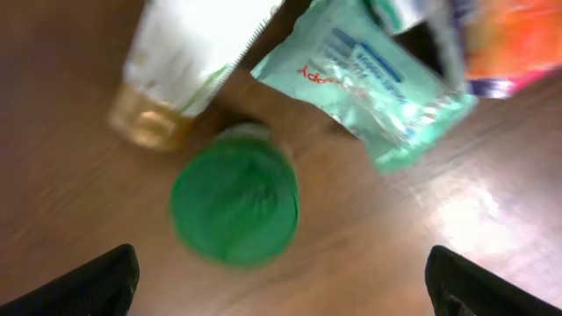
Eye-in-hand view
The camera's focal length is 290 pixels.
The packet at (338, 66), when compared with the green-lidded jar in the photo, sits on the right.
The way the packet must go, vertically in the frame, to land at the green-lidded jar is down.
